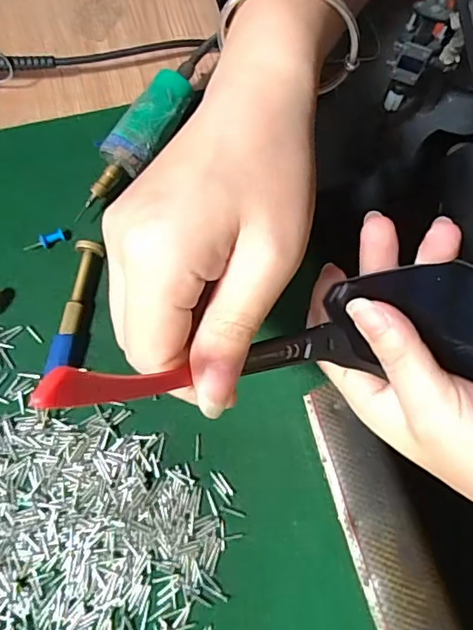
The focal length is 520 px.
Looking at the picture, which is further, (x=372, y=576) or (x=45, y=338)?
(x=45, y=338)

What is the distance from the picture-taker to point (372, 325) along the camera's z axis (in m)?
0.210

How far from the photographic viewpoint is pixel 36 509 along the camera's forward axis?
258 millimetres

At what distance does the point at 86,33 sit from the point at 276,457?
29.9 centimetres

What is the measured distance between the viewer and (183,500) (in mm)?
261

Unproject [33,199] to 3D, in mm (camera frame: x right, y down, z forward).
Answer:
(-121, -71, 306)

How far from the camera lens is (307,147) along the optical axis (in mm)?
167

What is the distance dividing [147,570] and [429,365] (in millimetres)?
154

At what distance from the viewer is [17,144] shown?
315 mm

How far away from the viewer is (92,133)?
0.313 metres

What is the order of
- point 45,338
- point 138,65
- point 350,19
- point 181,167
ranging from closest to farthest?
point 181,167
point 350,19
point 45,338
point 138,65

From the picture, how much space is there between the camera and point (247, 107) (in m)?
0.163

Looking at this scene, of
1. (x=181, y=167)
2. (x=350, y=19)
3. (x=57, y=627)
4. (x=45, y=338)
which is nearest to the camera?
(x=181, y=167)

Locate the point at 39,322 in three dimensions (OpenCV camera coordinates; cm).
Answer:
(-10.4, 0.2, 28.2)

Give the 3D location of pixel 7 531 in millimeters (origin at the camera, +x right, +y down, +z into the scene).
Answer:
(-103, 95, 255)

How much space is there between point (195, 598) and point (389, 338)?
0.144 meters

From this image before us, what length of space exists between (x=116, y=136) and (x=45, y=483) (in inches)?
7.14

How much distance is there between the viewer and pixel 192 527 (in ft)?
0.847

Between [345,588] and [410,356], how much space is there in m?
0.119

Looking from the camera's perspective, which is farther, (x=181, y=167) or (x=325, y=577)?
(x=325, y=577)

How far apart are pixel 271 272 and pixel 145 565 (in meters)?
0.160

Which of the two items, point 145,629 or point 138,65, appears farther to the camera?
point 138,65

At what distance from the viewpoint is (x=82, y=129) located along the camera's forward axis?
0.316 m
